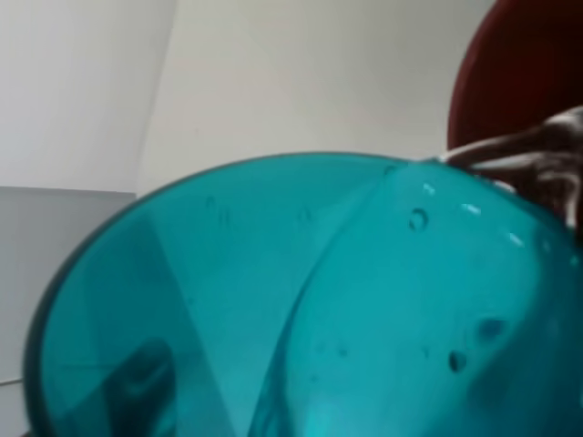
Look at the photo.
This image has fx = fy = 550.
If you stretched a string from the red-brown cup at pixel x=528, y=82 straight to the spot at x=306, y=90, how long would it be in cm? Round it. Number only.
21

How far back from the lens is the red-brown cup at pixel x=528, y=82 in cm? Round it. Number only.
17

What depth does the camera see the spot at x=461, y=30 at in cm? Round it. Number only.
26

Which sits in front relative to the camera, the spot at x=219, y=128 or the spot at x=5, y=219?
spot at x=219, y=128

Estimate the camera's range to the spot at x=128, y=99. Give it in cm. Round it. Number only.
64

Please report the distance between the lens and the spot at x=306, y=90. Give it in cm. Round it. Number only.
37

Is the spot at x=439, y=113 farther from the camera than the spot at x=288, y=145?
no

